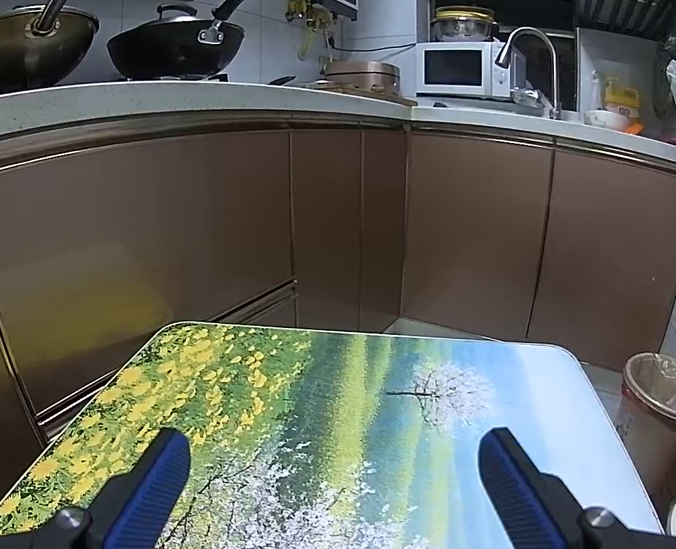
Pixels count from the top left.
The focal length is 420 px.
Camera distance of the point at x=411, y=114?
Somewhere near 1.214 m.

Camera distance of the point at x=588, y=328?
Somewhere near 1.117 m.

Camera distance of the desk located at x=409, y=403?
Somewhere near 0.419 m.

Camera distance of the point at x=168, y=346?
Somewhere near 0.531 m.

